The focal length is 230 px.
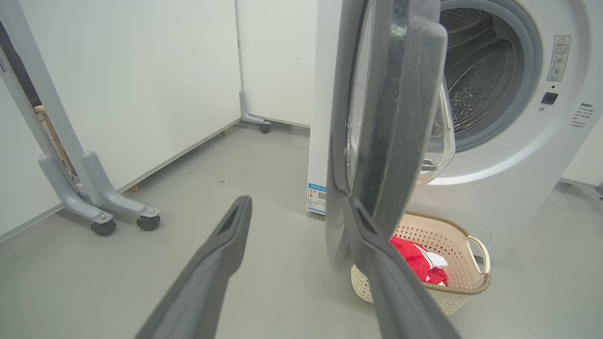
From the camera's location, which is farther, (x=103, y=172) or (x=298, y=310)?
(x=103, y=172)

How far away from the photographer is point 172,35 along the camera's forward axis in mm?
810

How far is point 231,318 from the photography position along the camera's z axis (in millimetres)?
437

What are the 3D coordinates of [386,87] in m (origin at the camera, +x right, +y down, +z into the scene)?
(0.042, -0.047, 0.115)

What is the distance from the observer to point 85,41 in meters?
0.581

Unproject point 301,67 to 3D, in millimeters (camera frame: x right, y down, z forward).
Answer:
(-6, -535, 1075)

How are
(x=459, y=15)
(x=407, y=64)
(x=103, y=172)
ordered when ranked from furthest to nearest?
(x=103, y=172)
(x=459, y=15)
(x=407, y=64)

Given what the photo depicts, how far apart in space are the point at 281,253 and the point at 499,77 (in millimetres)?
605

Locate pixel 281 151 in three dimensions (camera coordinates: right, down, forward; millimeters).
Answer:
(-100, -141, 1093)

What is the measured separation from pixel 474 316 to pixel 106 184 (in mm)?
1034

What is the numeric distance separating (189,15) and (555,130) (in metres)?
1.149

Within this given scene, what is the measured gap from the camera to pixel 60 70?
550 millimetres

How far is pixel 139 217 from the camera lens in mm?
600

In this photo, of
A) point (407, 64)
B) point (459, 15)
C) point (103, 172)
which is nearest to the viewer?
point (407, 64)

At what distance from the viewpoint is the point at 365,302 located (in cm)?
50.2

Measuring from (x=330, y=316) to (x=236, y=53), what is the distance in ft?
3.967

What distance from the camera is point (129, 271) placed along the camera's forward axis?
0.486 m

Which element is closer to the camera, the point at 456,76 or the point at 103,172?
the point at 456,76

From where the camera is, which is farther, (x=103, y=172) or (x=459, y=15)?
(x=103, y=172)

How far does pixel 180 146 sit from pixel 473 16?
3.332 ft

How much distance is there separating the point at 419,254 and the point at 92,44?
99.6cm

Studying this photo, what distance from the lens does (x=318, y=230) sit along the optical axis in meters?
0.666

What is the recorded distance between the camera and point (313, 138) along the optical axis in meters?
0.627
